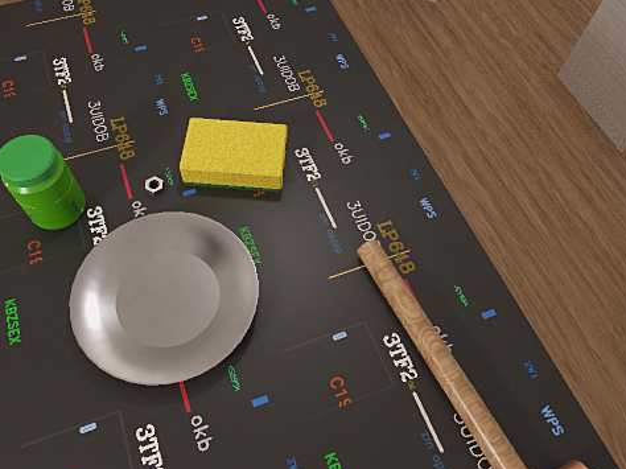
What's the straight distance from the sponge seen at (234, 155) over to the hammer seen at (505, 463)?
A. 1775 millimeters B. 403 millimeters C. 846 millimeters D. 192 millimeters
Answer: B
Which sits closer to the camera, the jar seen at (40, 181) or the sponge seen at (234, 155), in this frame?
A. the jar B. the sponge
Answer: A
depth check: the hammer seen at (505, 463) vs the plate seen at (164, 297), which is farther
A. the hammer B. the plate
Answer: B
